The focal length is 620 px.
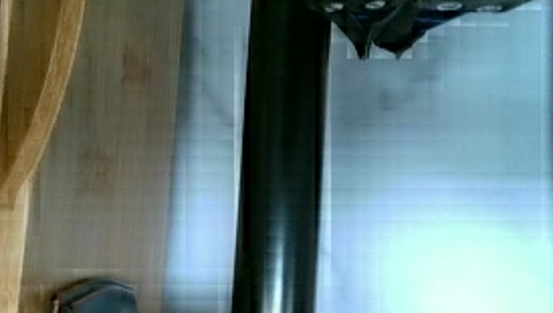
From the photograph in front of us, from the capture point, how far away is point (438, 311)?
0.753 ft

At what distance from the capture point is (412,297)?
23.1cm

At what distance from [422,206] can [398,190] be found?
1.1cm

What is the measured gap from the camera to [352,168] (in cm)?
24.1

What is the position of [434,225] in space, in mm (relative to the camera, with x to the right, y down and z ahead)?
(59, 26, 234)

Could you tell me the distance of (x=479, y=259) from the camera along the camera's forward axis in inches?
9.06

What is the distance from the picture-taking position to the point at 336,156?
9.56 inches

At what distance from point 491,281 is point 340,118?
82mm

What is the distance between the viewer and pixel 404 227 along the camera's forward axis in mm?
235

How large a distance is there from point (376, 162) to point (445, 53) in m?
0.049

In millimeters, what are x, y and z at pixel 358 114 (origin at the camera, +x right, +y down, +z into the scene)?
(32, -16, 244)

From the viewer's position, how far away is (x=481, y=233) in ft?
0.759

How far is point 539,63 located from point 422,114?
46 mm

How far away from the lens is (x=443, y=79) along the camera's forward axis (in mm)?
240

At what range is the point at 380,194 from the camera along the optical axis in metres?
0.238

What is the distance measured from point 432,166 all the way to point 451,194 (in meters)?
0.012

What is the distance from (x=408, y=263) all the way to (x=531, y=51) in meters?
0.091

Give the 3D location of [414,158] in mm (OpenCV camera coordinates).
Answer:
(52, 1, 238)
